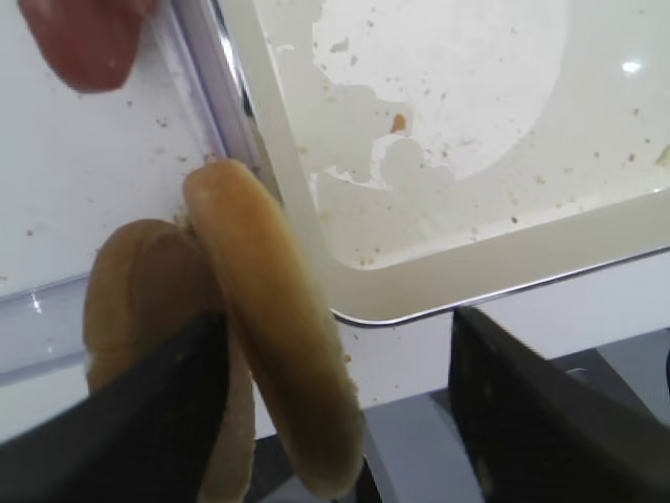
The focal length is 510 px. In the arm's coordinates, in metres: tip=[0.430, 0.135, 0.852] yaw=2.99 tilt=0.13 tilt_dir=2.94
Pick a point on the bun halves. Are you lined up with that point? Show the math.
Bun halves: at (263, 315)
Where the gripper would land: (340, 345)
Gap right in the picture: about -0.018 m
Gap up in the picture: about 0.018 m
Picture right, in the arm's axes = (cos(yaw), sin(yaw)) = (cos(2.99), sin(2.99)) = (-0.989, 0.151)
Picture up, in the arm's axes = (-sin(yaw), cos(yaw)) = (-0.151, -0.989)
Move = gap right * picture right + gap up * picture up = -0.018 * (-0.989, 0.151) + 0.018 * (-0.151, -0.989) = (0.015, -0.021) m
New position = tip + move = (0.430, 0.135) + (0.015, -0.021) = (0.445, 0.114) m
Distance to move = sqrt(0.015^2 + (-0.021)^2) = 0.026 m
Lined up (within 0.02 m)? 0.026 >= 0.02, so no
